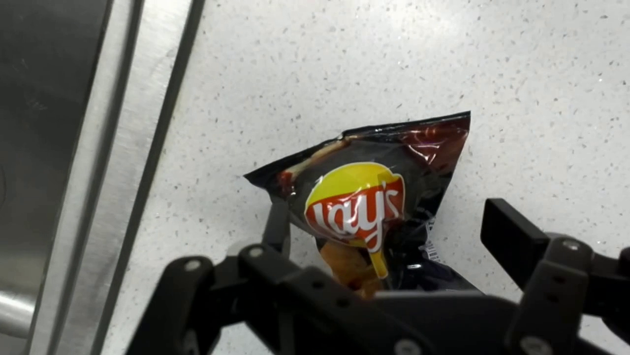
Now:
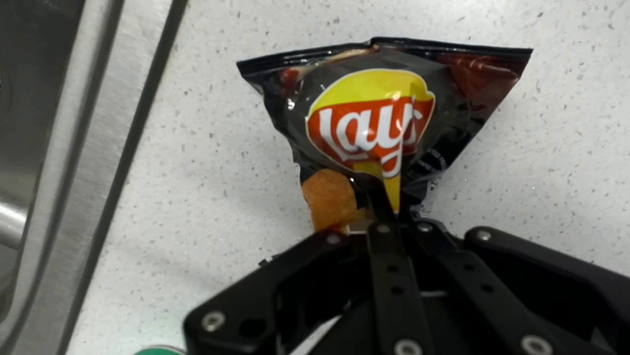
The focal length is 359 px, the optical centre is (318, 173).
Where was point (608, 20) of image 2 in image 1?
[515, 96]
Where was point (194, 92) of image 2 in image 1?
[183, 186]
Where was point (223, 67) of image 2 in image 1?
[207, 162]
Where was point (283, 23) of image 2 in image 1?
[254, 123]
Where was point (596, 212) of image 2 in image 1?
hidden
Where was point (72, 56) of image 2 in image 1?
[73, 167]
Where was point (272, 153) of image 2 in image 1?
[256, 228]
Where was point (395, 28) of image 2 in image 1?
[347, 118]
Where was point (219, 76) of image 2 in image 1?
[204, 171]
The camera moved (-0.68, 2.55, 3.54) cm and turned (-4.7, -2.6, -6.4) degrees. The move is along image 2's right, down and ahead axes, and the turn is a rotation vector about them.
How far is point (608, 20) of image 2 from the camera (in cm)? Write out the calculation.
Same point in image 1: (515, 96)
Lens distortion: small
With the camera's turn undone = (515, 96) rotated by (4.7, 2.6, 6.4) degrees = (550, 87)
Disparity in y = 87 - 20 = 67 px
Pixels from centre = 87 - 173 = -86 px
Depth = (focal length · move down - pixels from centre · move ahead) / disparity = (359 · 2.55 - (-86) · 3.54) / 67 = (915.45 - (-304.44)) / 67 = 1219.89 / 67 = 18.2 cm
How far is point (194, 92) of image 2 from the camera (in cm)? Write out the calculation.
Same point in image 1: (183, 186)
Lens distortion: small
With the camera's turn undone = (183, 186) rotated by (4.7, 2.6, 6.4) degrees = (202, 143)
Disparity in y = 143 - 92 = 51 px
Pixels from centre = 143 - 173 = -30 px
Depth = (focal length · move down - pixels from centre · move ahead) / disparity = (359 · 2.55 - (-30) · 3.54) / 51 = (915.45 - (-106.2)) / 51 = 1021.65 / 51 = 20.0 cm
